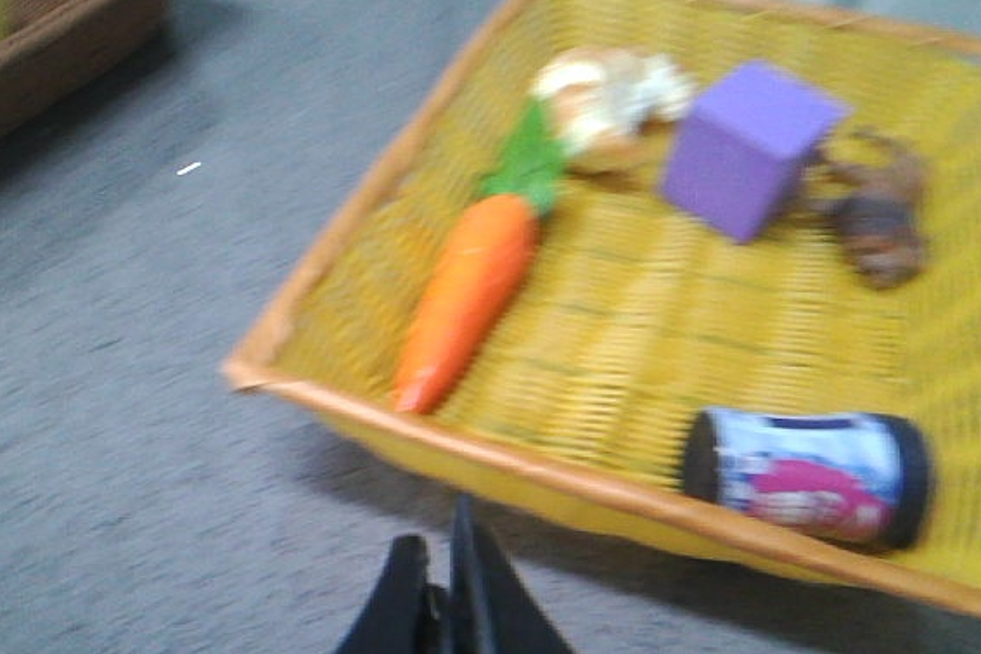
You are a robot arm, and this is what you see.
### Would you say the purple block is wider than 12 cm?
No

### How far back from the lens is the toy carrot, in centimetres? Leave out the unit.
39.4

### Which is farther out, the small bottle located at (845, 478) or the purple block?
purple block

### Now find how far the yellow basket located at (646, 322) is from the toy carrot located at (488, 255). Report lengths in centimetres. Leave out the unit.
8.5

